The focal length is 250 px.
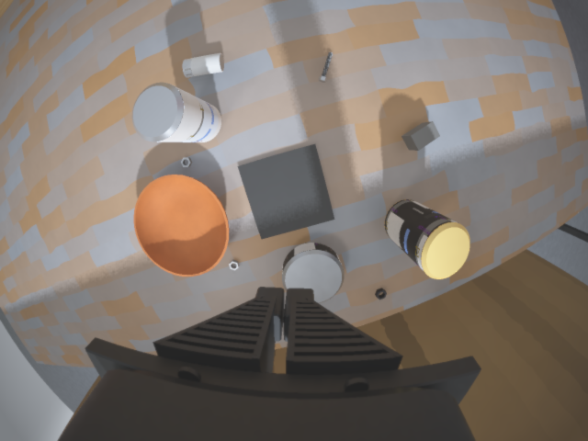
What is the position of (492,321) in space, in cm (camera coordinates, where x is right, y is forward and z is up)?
(54.8, 51.3, -27.7)

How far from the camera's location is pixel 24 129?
0.925 ft

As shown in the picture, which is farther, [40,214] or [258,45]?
[40,214]

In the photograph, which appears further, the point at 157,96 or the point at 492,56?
the point at 492,56

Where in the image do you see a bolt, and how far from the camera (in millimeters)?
[325,68], 284 millimeters

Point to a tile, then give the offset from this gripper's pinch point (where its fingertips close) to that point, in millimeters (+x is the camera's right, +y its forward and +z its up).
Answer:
(287, 191), offset (-6, 235, 69)

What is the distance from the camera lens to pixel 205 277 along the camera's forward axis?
1.213ft

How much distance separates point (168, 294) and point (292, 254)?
226 mm

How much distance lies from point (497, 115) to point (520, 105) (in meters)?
0.076

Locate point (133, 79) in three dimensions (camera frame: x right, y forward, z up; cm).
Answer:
(-23.5, 28.2, 20.7)

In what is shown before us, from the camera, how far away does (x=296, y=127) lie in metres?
0.312

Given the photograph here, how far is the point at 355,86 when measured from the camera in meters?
0.297

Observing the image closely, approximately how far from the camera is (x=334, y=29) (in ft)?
0.896

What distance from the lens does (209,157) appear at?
32.0cm

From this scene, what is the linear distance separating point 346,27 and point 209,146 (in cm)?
25.1

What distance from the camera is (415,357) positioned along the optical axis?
1.759 feet

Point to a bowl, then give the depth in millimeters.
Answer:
[181,225], 342 millimeters

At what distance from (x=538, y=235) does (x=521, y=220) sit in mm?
91

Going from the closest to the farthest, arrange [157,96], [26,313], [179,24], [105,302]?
1. [157,96]
2. [179,24]
3. [105,302]
4. [26,313]

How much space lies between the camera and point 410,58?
0.929 feet

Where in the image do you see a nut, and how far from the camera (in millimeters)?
[231,266], 360 millimeters

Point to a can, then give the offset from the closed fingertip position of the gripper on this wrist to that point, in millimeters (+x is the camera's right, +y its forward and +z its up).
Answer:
(174, 116), offset (-95, 85, 116)
